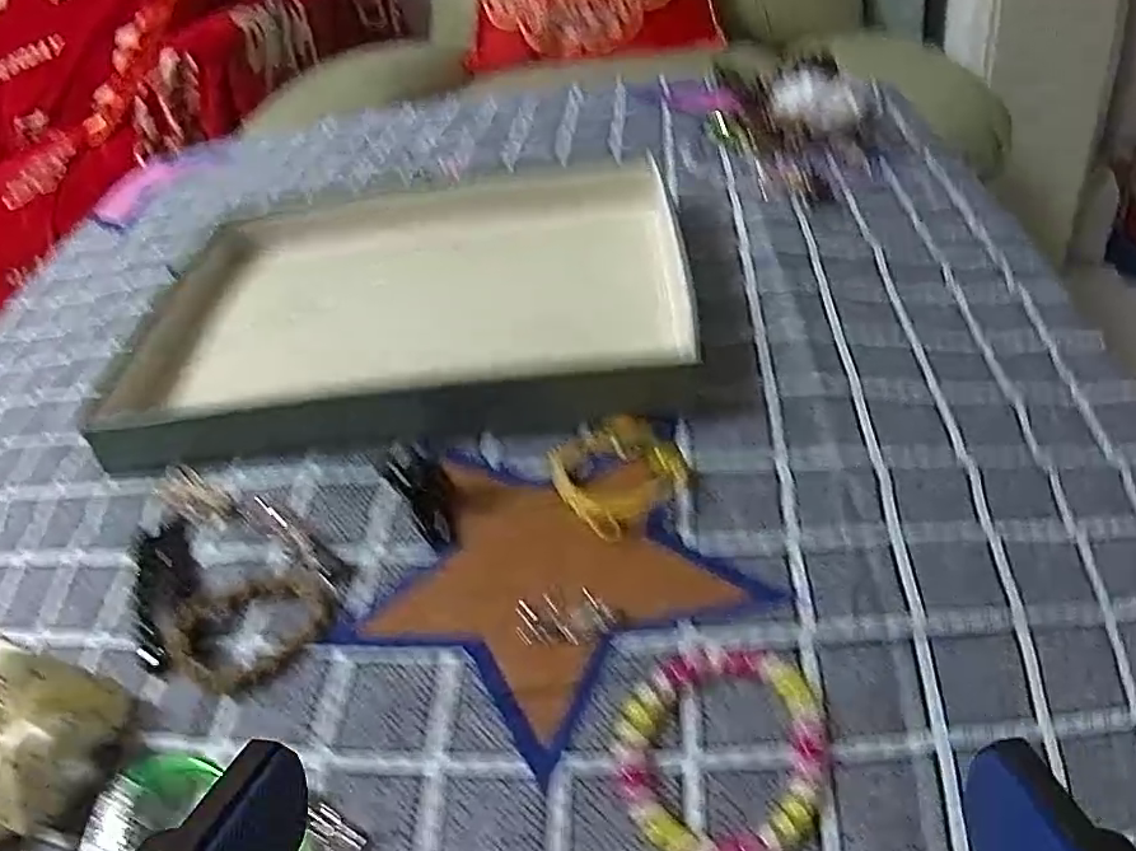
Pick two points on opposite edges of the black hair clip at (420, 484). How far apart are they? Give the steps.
True size ≈ 4.2 cm
Edges: (394, 447), (456, 536)
Apparent size = sqrt((456 - 394)^2 + (536 - 447)^2) = 108 px
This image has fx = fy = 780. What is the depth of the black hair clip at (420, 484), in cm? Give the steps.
Depth = focal length * true size / apparent size = 780 * 4.2 / 108 = 30.3 cm
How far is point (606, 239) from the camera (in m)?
0.431
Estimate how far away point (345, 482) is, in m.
0.313
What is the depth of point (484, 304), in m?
0.388
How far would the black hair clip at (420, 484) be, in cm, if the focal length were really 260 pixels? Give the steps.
Depth = focal length * true size / apparent size = 260 * 4.2 / 108 = 10.1 cm
